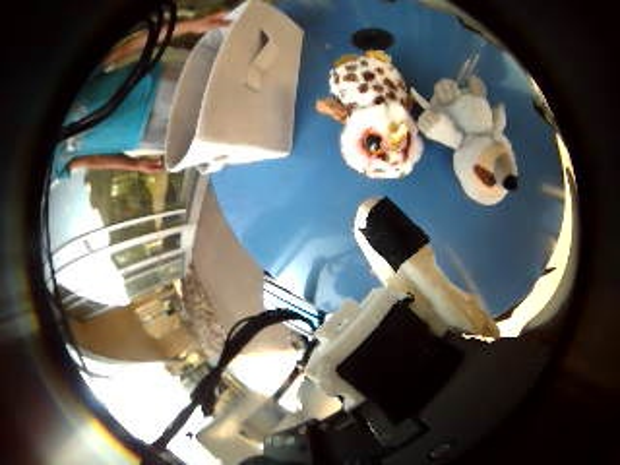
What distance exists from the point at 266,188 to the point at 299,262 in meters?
0.165

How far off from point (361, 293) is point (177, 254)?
3.771 metres

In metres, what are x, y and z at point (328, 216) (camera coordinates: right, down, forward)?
(0.033, -0.019, 0.236)

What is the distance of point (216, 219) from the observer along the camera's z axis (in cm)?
189.5

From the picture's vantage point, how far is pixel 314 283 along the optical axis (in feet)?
0.937

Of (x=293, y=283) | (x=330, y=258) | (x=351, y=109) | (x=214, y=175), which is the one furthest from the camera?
(x=214, y=175)

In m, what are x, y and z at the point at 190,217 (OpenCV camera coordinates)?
(-1.983, -0.169, 2.063)

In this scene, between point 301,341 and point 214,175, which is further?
point 301,341

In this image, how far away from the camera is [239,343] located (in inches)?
7.62

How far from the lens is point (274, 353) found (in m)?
2.007

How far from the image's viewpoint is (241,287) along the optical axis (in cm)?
196.0

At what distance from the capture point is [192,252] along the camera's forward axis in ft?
9.430

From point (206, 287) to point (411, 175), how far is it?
410.1 cm

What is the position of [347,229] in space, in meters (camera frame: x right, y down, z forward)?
(0.063, 0.003, 0.224)

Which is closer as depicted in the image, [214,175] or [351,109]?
[351,109]

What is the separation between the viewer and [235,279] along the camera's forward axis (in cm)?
199.2

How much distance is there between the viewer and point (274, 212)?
0.292 m

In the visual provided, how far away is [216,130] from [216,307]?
4.087m

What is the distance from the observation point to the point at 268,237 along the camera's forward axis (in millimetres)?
319

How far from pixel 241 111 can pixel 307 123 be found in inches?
4.22

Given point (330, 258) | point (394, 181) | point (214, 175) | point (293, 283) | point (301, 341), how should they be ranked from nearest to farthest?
point (394, 181) → point (330, 258) → point (293, 283) → point (214, 175) → point (301, 341)

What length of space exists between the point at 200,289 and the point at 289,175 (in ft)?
14.138

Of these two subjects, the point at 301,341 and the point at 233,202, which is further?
the point at 301,341
